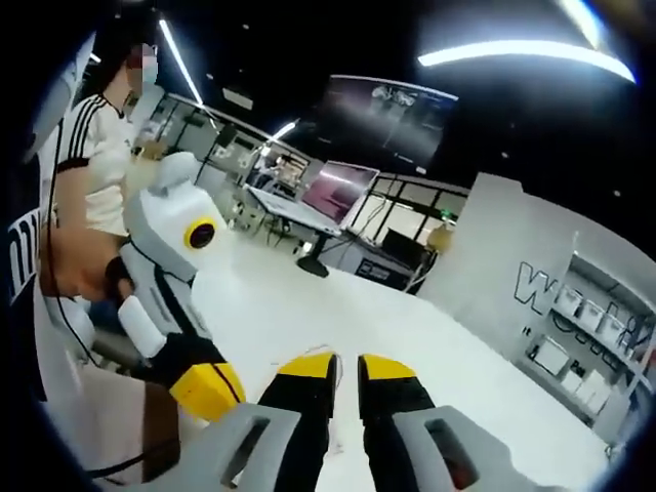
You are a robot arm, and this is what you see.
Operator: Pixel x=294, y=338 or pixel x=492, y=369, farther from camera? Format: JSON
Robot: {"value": "pixel x=492, y=369"}
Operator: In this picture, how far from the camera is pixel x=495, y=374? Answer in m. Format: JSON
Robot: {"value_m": 0.494}
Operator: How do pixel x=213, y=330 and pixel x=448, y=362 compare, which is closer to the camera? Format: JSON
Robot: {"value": "pixel x=213, y=330"}
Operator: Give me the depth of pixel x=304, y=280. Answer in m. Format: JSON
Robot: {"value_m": 0.546}
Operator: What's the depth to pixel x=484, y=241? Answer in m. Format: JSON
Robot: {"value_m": 2.366}
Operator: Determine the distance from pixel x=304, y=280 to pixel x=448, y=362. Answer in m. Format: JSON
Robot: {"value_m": 0.431}
